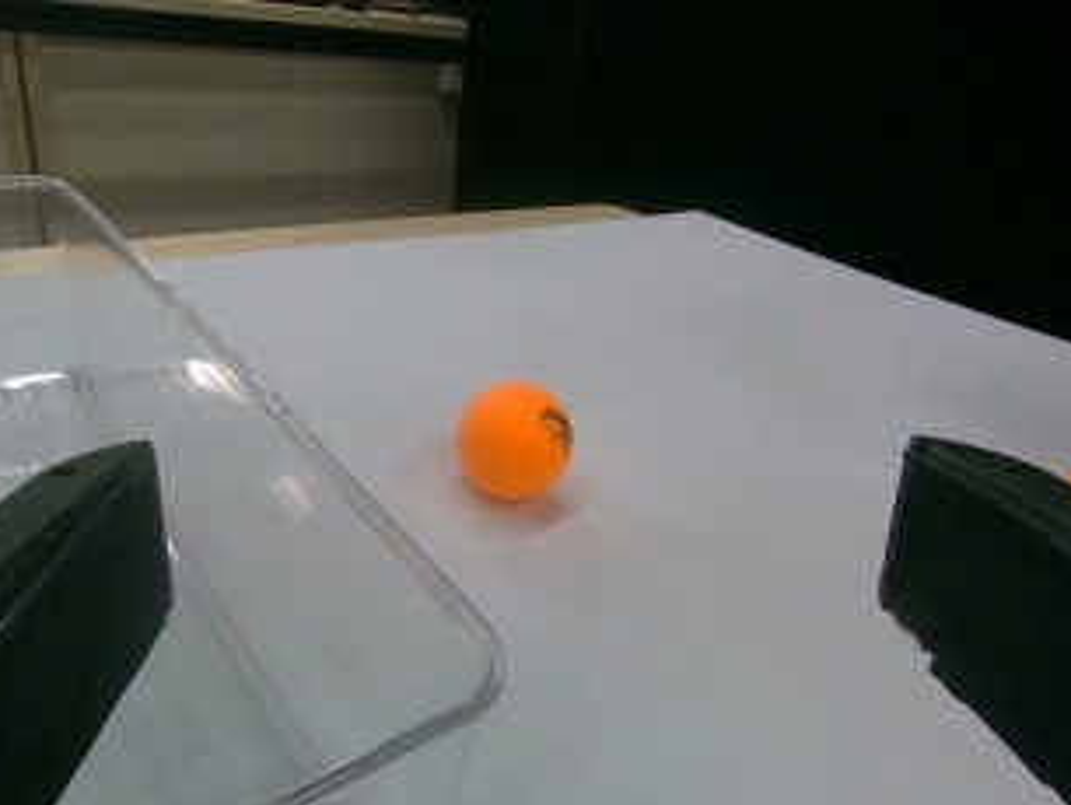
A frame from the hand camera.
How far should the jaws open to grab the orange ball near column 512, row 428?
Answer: About 1.4 inches
